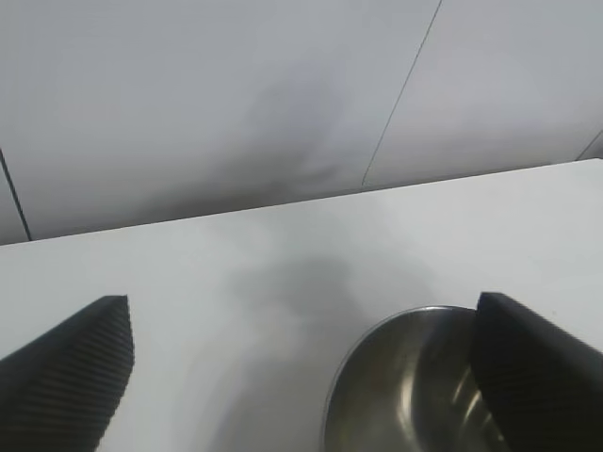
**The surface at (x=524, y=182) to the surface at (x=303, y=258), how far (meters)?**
0.306 m

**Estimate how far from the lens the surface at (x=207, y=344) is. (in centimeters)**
40.0 cm

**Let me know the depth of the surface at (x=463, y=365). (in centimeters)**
34.3 cm

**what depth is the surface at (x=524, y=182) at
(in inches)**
23.2 in

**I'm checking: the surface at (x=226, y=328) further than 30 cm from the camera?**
Yes

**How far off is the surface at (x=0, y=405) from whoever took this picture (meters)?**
0.074 m

